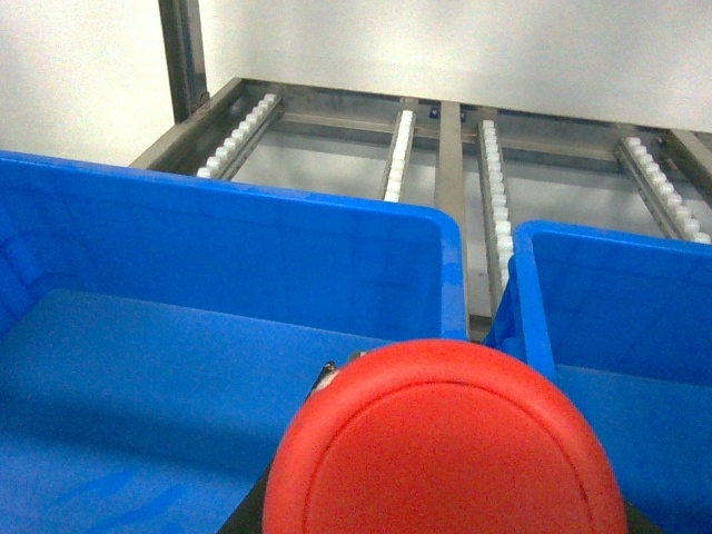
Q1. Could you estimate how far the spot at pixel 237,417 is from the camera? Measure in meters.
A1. I'd say 0.393 metres.

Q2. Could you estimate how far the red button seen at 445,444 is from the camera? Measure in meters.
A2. I'd say 0.069 metres.

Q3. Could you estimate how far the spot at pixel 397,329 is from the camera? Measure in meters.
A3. I'd say 0.441 metres.

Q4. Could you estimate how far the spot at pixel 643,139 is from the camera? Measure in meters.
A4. I'd say 0.909 metres.

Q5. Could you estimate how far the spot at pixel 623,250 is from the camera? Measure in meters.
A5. I'd say 0.354 metres.

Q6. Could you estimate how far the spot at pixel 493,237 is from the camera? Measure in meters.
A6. I'd say 0.649 metres.

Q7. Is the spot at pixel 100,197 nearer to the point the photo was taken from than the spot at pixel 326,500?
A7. No.

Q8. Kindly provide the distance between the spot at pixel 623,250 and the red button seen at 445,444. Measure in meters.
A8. I get 0.348 metres.

